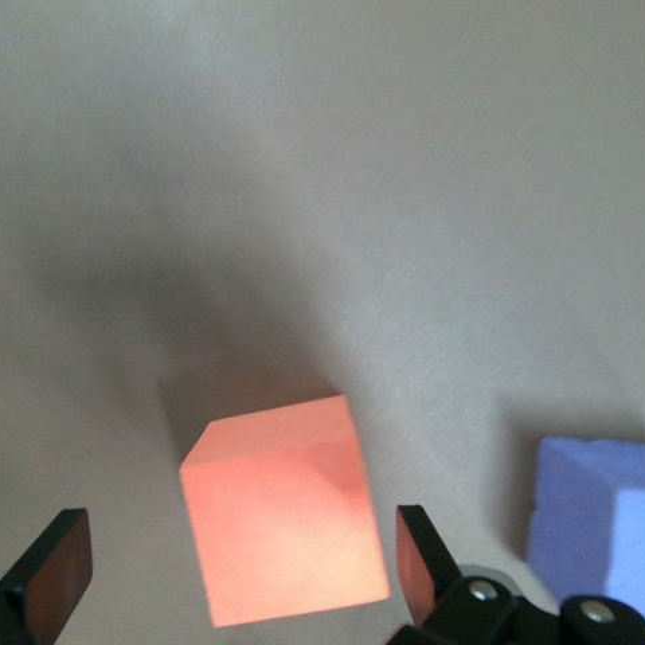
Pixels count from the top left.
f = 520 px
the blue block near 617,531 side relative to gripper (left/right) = right
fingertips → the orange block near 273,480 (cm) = 1.5
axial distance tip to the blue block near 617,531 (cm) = 0.8
